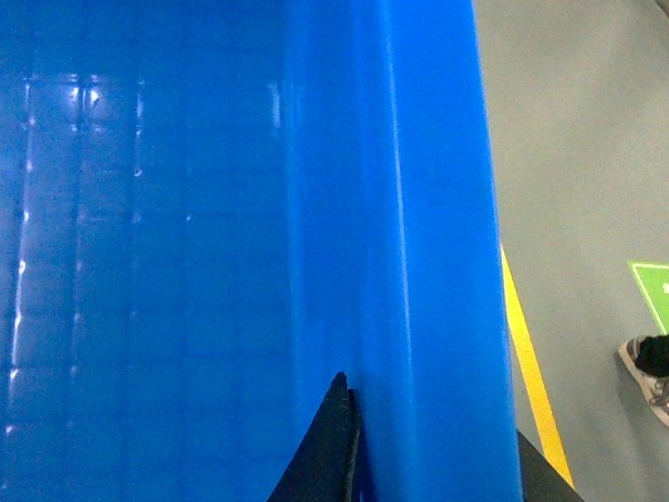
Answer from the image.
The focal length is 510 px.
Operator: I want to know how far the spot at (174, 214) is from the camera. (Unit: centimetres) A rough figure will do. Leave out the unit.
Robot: 22
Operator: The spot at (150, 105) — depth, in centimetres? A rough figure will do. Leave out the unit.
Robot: 23
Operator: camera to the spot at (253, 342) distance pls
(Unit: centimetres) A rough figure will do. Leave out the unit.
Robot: 21
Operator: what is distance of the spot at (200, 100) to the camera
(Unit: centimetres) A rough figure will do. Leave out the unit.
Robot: 24
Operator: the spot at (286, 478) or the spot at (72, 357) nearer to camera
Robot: spot at (286, 478)
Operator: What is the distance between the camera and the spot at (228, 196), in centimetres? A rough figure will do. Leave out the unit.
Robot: 23
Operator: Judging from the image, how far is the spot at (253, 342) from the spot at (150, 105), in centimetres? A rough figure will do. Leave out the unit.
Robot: 12
